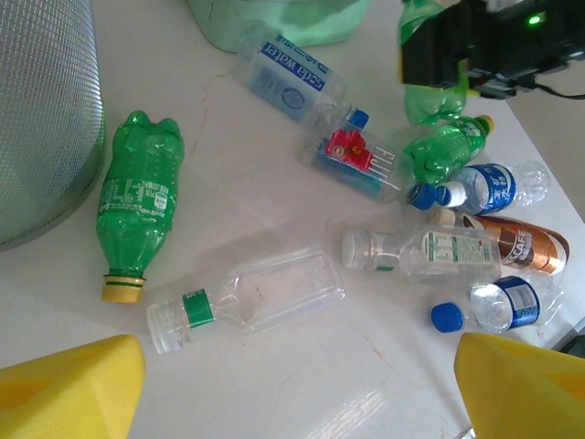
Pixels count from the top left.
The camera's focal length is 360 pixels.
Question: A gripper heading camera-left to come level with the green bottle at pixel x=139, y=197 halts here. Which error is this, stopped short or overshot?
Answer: Stopped short.

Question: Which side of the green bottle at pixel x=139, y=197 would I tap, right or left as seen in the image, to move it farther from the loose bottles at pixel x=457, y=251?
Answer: Right.

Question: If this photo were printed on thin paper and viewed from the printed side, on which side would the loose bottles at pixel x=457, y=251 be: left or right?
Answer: Right.

